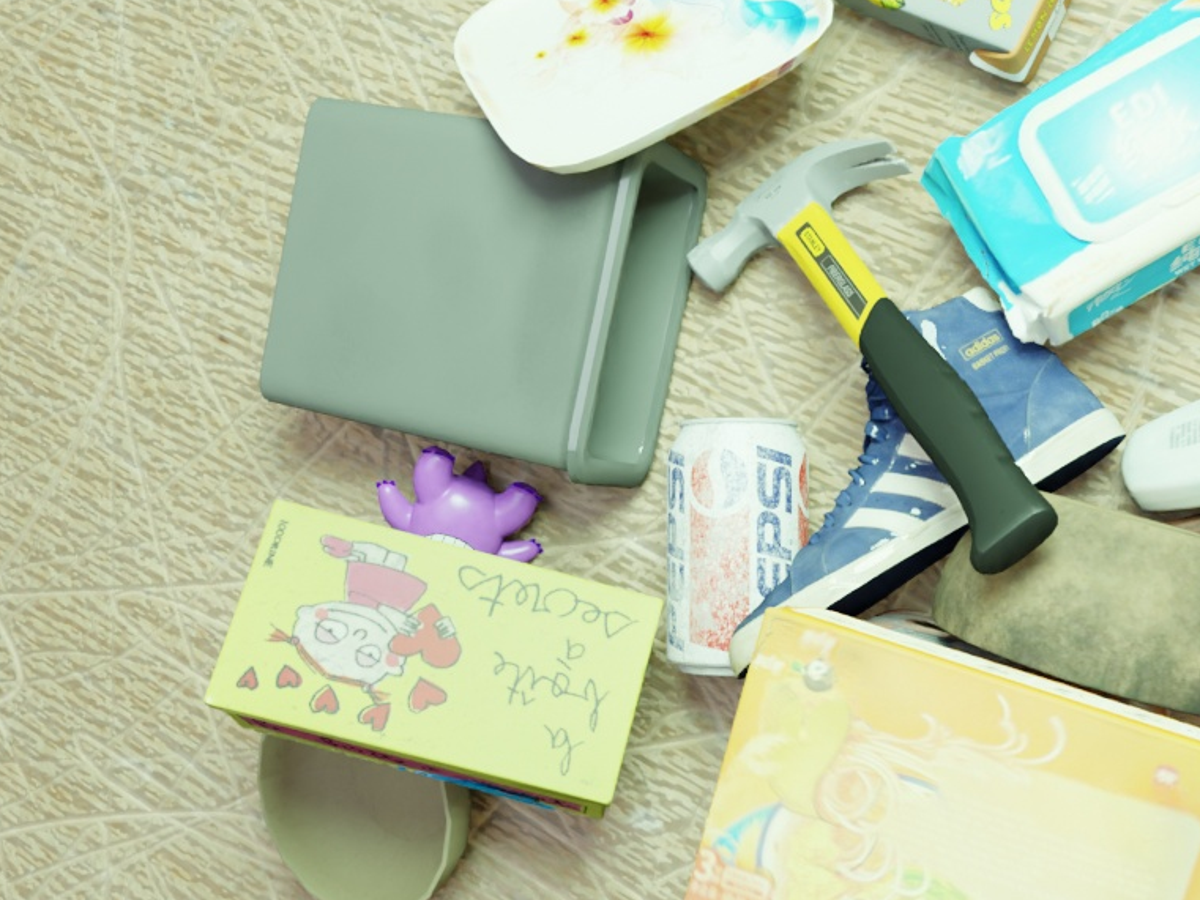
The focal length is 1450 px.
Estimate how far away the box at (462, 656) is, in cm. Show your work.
Edge pixels: (237, 607), (635, 711)
Actual span ≈ 22.7 cm
Apparent span = √((635 - 237)² + (711 - 607)²) = 411 px
Depth = focal length · actual span / apparent span = 1450 · 22.7 / 411 = 80.1 cm
